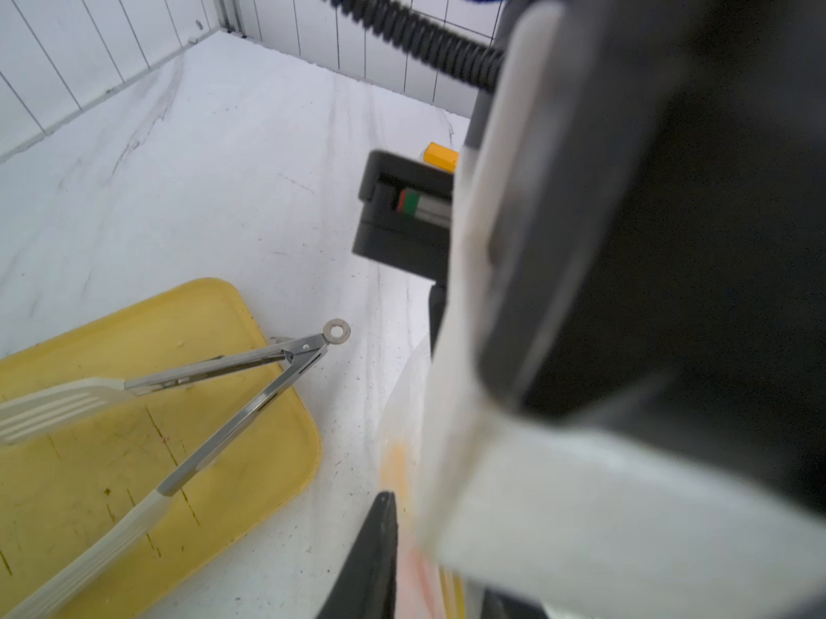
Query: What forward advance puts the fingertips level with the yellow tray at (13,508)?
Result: About 9.2 cm
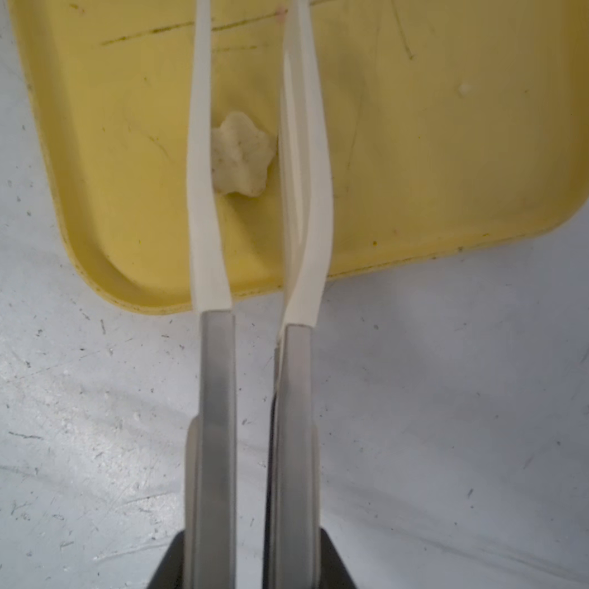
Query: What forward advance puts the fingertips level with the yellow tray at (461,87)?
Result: About 12.0 cm
